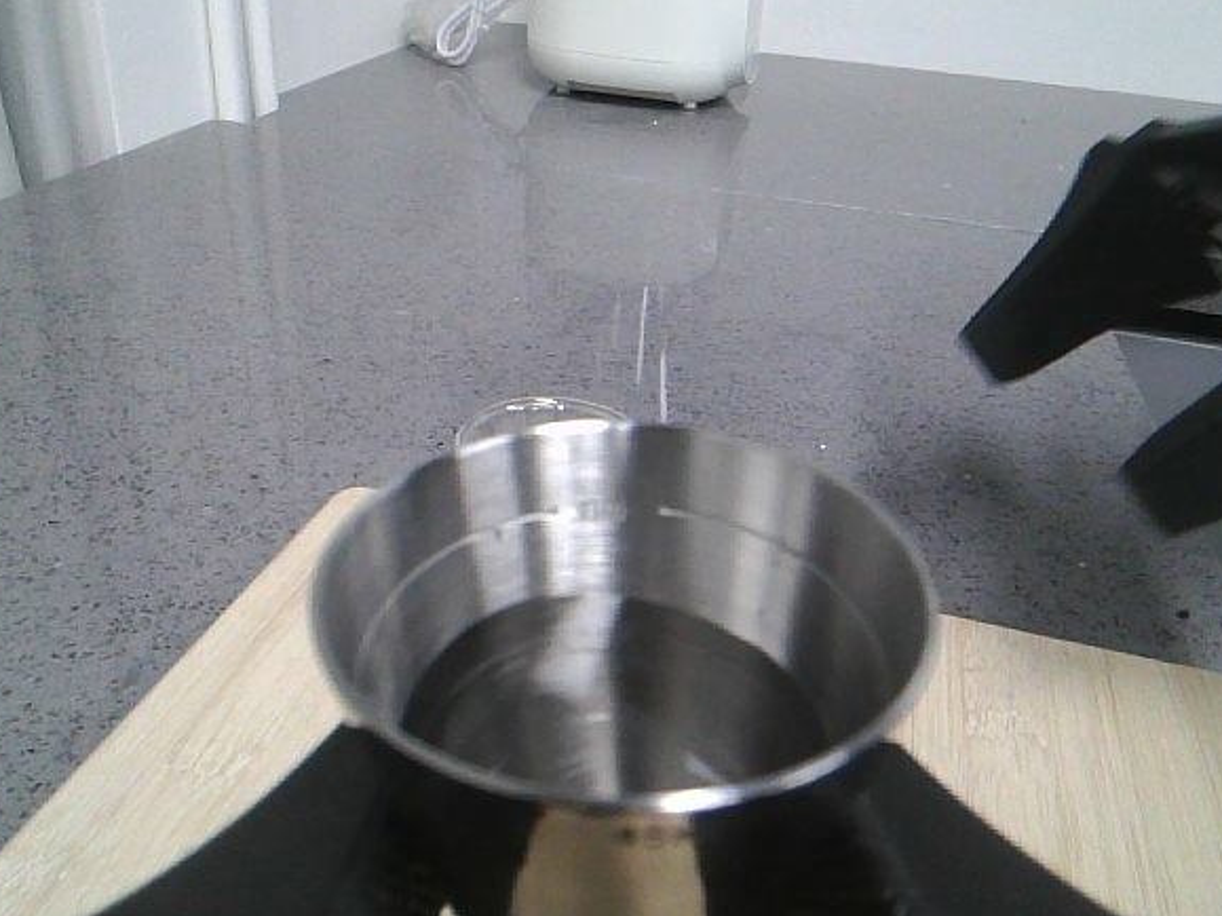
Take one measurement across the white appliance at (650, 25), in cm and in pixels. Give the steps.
True size ≈ 20.7 cm
Edge pixels: (528, 25), (758, 25)
Size in pixels = 758 - 528 = 230 px
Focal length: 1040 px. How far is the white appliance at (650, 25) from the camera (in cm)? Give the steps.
Depth = focal length · true size / size in pixels = 1040 · 20.7 / 230 = 93.6 cm
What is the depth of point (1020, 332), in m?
0.30
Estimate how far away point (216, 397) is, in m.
0.42
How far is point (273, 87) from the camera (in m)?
0.84
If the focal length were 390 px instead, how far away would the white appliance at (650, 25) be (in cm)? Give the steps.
Depth = focal length · true size / size in pixels = 390 · 20.7 / 230 = 35.1 cm
